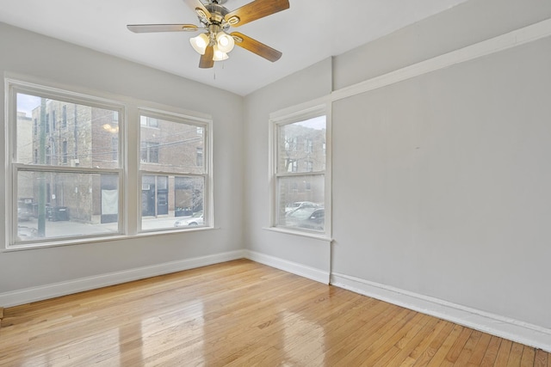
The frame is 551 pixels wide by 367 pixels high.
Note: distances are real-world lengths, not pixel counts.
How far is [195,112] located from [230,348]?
322cm

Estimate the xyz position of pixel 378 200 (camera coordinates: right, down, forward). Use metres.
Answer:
(1.13, 0.19, 2.85)

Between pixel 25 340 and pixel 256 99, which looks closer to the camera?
pixel 25 340

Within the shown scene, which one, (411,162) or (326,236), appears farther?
(326,236)

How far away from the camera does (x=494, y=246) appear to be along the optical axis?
6.99 ft

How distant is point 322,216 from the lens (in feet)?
11.4

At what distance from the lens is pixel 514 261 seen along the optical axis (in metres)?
2.05

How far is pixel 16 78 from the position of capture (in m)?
2.65

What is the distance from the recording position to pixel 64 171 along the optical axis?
296 centimetres

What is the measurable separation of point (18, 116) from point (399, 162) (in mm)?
4016

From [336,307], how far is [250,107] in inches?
132

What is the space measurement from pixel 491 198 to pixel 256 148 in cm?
315

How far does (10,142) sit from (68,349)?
216cm

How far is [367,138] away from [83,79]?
336 cm

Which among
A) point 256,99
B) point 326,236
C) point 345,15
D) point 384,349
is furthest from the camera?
point 256,99

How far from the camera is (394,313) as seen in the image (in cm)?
249

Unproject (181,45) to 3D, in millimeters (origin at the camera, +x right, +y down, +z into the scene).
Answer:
(-1096, -1612, 3020)

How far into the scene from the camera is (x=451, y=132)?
92.7 inches

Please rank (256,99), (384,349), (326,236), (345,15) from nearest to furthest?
(384,349)
(345,15)
(326,236)
(256,99)

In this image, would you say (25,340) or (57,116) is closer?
(25,340)

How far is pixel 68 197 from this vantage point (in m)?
3.00

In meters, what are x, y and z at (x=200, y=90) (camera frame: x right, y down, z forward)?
(-1.17, -1.45, 4.05)

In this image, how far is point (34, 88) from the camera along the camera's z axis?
2.79 m
